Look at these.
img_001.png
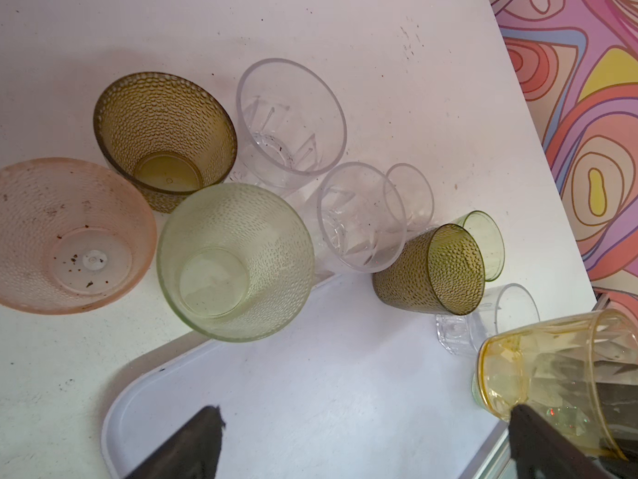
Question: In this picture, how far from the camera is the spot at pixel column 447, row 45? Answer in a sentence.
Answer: The distance from the camera to the spot at pixel column 447, row 45 is 493 millimetres.

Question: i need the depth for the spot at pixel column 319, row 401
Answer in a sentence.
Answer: The depth of the spot at pixel column 319, row 401 is 284 millimetres.

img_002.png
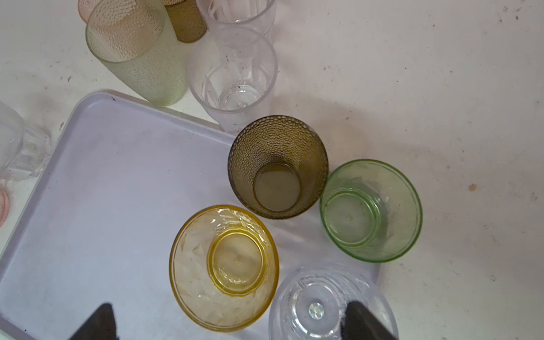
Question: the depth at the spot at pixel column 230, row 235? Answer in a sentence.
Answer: The camera is separated from the spot at pixel column 230, row 235 by 321 millimetres.

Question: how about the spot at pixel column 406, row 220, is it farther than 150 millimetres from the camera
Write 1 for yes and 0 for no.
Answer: 1

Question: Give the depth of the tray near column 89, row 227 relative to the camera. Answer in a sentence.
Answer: The camera's distance to the tray near column 89, row 227 comes out to 327 millimetres.

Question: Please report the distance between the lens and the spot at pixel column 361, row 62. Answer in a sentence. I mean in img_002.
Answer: The estimated depth of the spot at pixel column 361, row 62 from the camera is 369 millimetres.

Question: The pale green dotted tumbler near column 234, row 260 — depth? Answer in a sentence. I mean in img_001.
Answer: Relative to the camera, the pale green dotted tumbler near column 234, row 260 sits at a depth of 279 millimetres.

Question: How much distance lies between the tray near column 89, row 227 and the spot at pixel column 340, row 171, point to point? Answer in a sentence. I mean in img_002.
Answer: As the crow flies, the tray near column 89, row 227 to the spot at pixel column 340, row 171 is 277 millimetres.

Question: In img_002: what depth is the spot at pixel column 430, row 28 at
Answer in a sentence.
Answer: The spot at pixel column 430, row 28 has a depth from the camera of 377 millimetres.

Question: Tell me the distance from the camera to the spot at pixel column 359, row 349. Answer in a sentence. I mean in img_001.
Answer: Seen from the camera, the spot at pixel column 359, row 349 lies at a depth of 312 millimetres.

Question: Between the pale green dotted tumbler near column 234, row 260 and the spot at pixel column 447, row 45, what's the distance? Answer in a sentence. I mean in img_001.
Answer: The straight-line distance between the pale green dotted tumbler near column 234, row 260 and the spot at pixel column 447, row 45 is 475 millimetres.

